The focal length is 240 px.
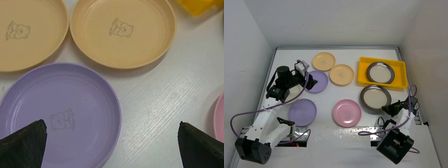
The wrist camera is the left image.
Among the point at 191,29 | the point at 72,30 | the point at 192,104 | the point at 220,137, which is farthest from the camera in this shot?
the point at 191,29

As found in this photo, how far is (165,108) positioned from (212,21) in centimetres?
21.9

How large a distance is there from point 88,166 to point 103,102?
0.108 m

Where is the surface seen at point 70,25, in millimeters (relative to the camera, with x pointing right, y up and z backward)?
(-74, 107, -444)

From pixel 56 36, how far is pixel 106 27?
0.317ft

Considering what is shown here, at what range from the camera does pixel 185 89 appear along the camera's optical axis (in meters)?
0.418

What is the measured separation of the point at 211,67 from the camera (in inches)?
17.13

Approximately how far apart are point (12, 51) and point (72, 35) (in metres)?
0.117

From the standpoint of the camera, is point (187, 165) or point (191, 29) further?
point (191, 29)

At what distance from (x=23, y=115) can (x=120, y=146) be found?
17.1cm

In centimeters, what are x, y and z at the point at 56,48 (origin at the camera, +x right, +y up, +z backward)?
(-9.7, 6.1, -42.5)

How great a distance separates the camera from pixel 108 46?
0.451m

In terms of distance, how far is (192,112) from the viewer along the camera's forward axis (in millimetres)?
401

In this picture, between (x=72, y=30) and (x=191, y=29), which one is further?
(x=191, y=29)

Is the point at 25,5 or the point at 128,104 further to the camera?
the point at 25,5

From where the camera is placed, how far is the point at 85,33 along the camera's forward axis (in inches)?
17.96

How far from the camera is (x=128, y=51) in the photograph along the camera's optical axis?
44.5cm

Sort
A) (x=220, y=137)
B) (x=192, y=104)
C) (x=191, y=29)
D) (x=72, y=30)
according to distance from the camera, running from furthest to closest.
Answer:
(x=191, y=29)
(x=72, y=30)
(x=192, y=104)
(x=220, y=137)

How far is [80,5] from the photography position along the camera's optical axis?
467 millimetres

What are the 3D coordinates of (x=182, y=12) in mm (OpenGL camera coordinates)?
(146, 146, -486)

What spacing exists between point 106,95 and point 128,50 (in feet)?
0.335

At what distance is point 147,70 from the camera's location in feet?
1.422

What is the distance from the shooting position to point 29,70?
40.7 centimetres
